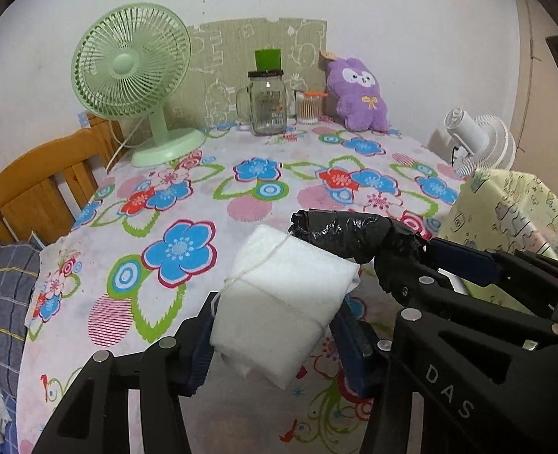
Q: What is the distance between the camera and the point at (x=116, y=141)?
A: 47.5 centimetres
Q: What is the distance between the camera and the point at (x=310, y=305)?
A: 9.0 centimetres
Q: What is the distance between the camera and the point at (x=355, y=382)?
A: 6.3 centimetres
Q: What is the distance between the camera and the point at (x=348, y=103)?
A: 47.4 centimetres
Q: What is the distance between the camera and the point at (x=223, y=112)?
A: 54.4 centimetres
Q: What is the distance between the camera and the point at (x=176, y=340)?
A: 7.3 centimetres
